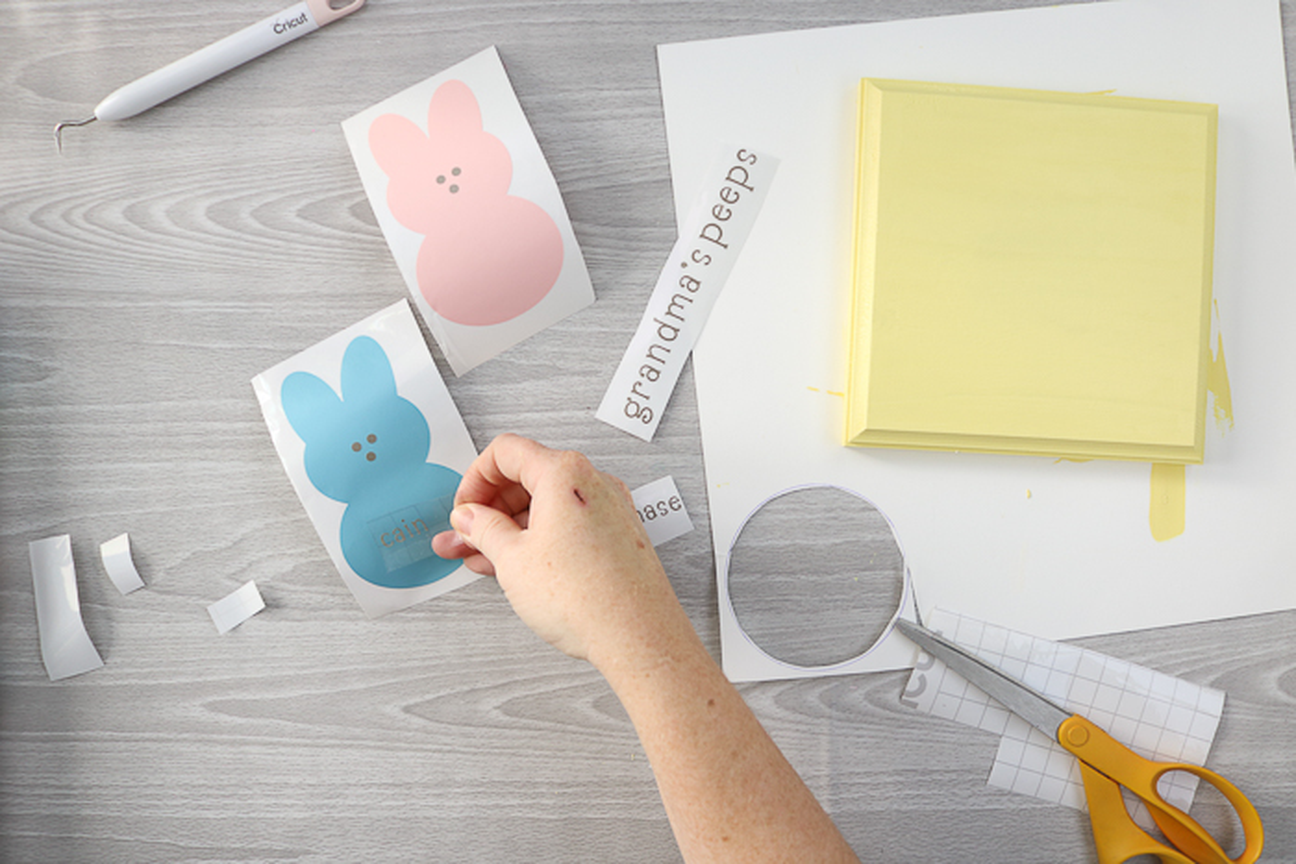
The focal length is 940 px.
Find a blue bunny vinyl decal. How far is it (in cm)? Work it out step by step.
Position in the image: (374, 467)
Opposite edges: (347, 346), (419, 585)
Apparent size = √((419 − 347)² + (585 − 346)²) = 250 px
Physical size ≈ 11.0 cm
Depth = focal length × physical size ÷ apparent size = 940 × 11.0 ÷ 250 = 41.4 cm
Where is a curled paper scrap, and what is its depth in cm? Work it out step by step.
Position in the image: (60, 611)
Opposite edges: (47, 537), (71, 676)
Apparent size = √((71 − 47)² + (676 − 537)²) = 141 px
Physical size ≈ 6.2 cm
Depth = focal length × physical size ÷ apparent size = 940 × 6.2 ÷ 141 = 41.3 cm
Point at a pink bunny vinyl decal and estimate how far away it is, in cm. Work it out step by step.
Position in the image: (465, 211)
Opposite edges: (404, 117), (517, 315)
Apparent size = √((517 − 404)² + (315 − 117)²) = 228 px
Physical size ≈ 10.0 cm
Depth = focal length × physical size ÷ apparent size = 940 × 10.0 ÷ 228 = 41.2 cm
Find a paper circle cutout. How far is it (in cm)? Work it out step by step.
Position in the image: (802, 654)
Opposite edges: (743, 637), (895, 530)
Apparent size = √((895 − 743)² + (637 − 530)²) = 186 px
Physical size ≈ 8.4 cm
Depth = focal length × physical size ÷ apparent size = 940 × 8.4 ÷ 186 = 42.5 cm
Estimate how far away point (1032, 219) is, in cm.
41.3
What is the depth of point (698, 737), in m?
0.33
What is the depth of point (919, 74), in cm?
42.4
